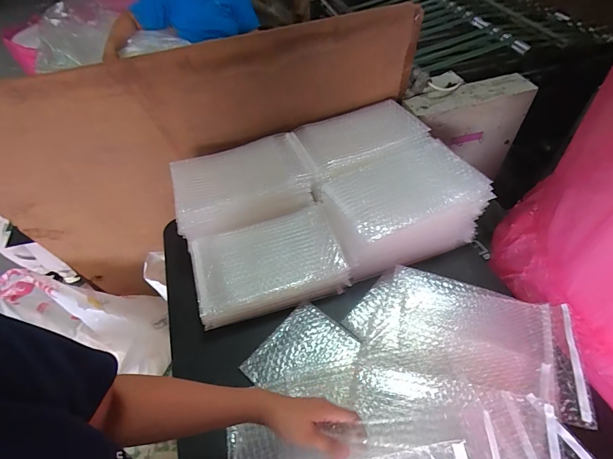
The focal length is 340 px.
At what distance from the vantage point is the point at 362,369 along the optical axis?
21.88 inches

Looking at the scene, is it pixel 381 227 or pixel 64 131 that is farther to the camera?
pixel 64 131

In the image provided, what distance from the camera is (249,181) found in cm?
72.3

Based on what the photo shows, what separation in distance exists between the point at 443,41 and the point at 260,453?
1277 mm

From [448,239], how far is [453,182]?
126 mm

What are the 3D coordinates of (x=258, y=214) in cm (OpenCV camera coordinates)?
(-10.6, -3.3, 74.6)

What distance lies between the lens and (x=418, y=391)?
53.1 centimetres

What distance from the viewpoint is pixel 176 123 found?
802 millimetres

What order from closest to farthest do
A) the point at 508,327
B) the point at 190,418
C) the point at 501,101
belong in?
the point at 190,418, the point at 508,327, the point at 501,101

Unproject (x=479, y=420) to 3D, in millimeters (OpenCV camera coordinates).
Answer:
(257, 285, 498)

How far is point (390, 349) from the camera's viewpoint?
58.8cm

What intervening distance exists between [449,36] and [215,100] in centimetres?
87.2

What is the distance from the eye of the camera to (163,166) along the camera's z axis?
2.898 feet

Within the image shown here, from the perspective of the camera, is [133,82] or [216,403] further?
[133,82]

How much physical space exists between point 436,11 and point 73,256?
1507 millimetres

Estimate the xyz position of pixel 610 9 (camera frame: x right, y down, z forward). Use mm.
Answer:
(1129, -819, 1255)

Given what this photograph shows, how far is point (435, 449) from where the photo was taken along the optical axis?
1.300 feet

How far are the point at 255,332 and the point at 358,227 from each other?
29.4cm

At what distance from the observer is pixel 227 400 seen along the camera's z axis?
16.33 inches

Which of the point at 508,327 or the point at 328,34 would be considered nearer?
the point at 508,327

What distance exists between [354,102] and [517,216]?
1.624 feet

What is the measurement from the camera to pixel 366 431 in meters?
0.426

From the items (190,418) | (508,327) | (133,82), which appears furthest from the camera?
(133,82)
